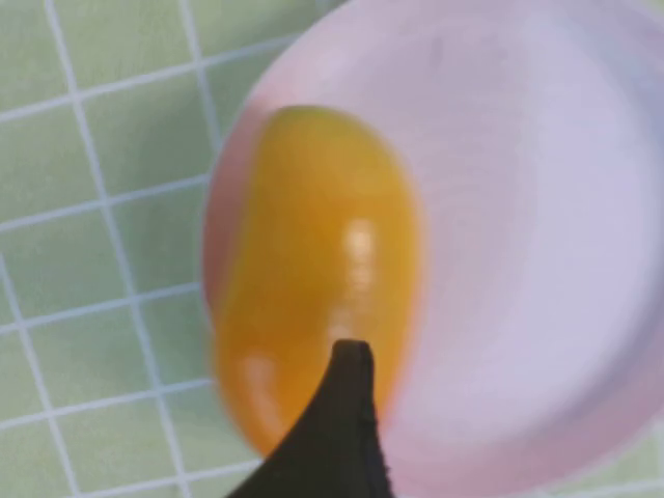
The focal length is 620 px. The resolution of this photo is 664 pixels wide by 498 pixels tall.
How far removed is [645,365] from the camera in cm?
23.0

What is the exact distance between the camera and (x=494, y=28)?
0.694ft

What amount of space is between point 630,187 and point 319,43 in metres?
0.118

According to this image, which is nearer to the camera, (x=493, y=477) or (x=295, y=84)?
(x=295, y=84)

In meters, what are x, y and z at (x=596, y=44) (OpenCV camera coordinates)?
(0.089, -0.071, 0.209)

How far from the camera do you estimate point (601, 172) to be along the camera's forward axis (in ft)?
0.723

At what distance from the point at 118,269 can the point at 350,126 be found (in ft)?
0.376

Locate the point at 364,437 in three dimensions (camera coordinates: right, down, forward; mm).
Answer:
(5, 22, 79)

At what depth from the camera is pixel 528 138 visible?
22.0 centimetres

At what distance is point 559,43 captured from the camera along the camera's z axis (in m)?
0.211

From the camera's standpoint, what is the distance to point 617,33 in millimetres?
203

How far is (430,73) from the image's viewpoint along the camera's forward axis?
0.219 meters

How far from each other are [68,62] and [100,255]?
7.3 centimetres

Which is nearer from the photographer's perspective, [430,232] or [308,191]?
[308,191]

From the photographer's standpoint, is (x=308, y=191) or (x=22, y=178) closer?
(x=308, y=191)

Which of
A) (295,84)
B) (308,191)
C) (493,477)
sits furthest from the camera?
(493,477)

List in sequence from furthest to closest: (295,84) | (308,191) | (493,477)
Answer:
(493,477) > (295,84) > (308,191)

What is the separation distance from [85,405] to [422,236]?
15.5cm

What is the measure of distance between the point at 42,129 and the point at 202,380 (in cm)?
11.5

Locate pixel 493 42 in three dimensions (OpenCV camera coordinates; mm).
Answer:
(56, -73, 214)

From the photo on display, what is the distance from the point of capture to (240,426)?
20.0 centimetres

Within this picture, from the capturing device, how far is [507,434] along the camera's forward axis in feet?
0.797

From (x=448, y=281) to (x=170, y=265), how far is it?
0.108 metres
